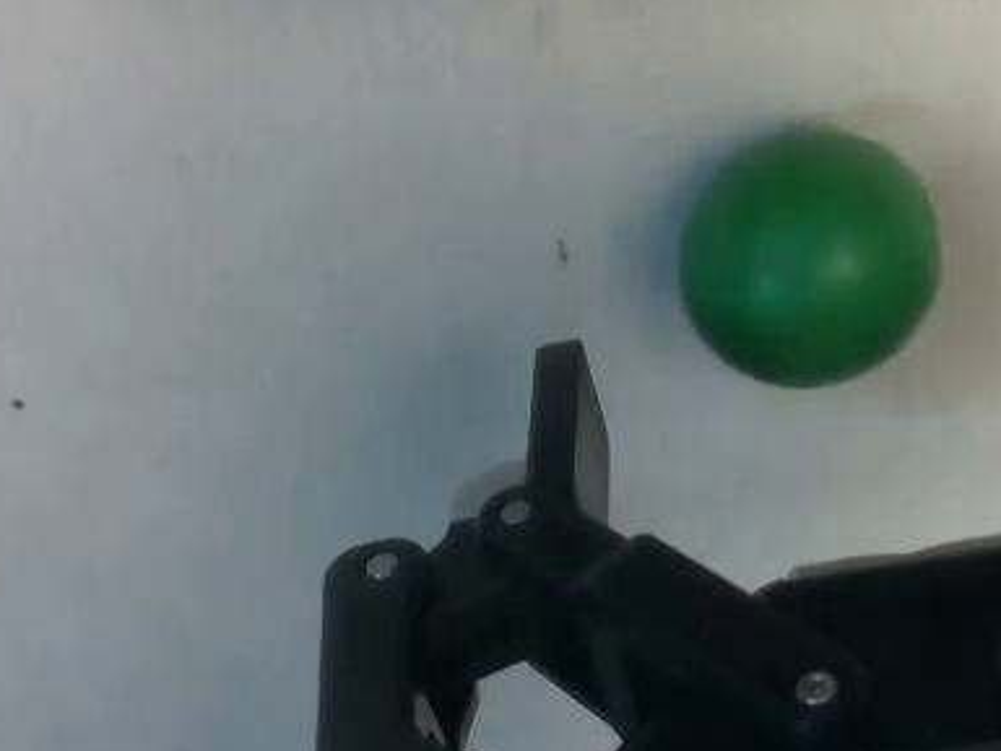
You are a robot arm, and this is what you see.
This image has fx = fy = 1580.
<question>Before I do anything, I need to know how wide the ball is. Use metres. Leave out the unit.</question>
<answer>0.043</answer>
<question>Tell me the distance from the viewpoint to the ball. Use metres. Leave out the unit.</question>
<answer>0.250</answer>
